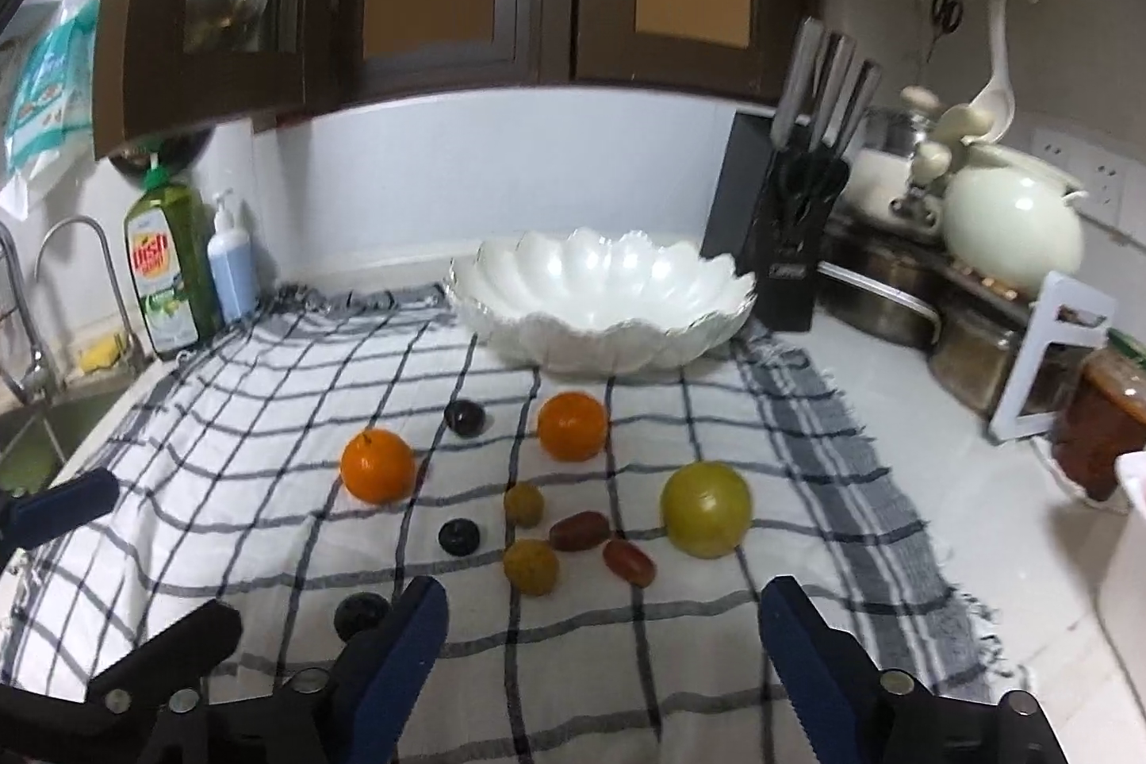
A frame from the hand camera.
### What does the green round fruit located at (704, 506) measure across? Use centimeters. Round it. Say it as you would aloud.
Five centimetres

### Which of the green round fruit located at (704, 506) or the black-and-white checked cotton cloth located at (607, 757) is the shorter distance from the camera?
The black-and-white checked cotton cloth

### From the camera, how far is the white scalloped ceramic bowl located at (580, 305)? Use centimeters. Round it. Say it as you would aloud.
Fifty-one centimetres

### dist the green round fruit located at (704, 506) to the black-and-white checked cotton cloth located at (607, 757)? Use centimeters. Round it. Say it as you would aloud.
Twelve centimetres

